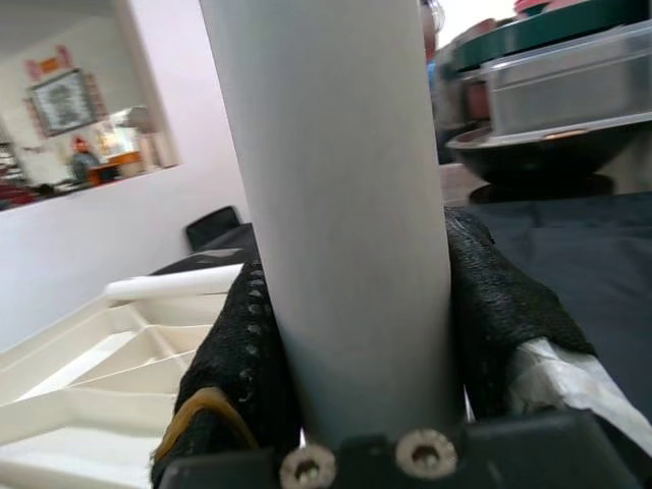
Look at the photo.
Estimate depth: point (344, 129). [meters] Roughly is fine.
0.06 meters.

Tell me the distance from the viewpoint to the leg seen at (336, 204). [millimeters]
58 millimeters.

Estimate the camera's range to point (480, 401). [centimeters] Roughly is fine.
6 centimeters.

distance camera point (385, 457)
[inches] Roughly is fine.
2 inches.

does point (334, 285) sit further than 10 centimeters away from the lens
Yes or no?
No.

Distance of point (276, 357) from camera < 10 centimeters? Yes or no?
Yes.

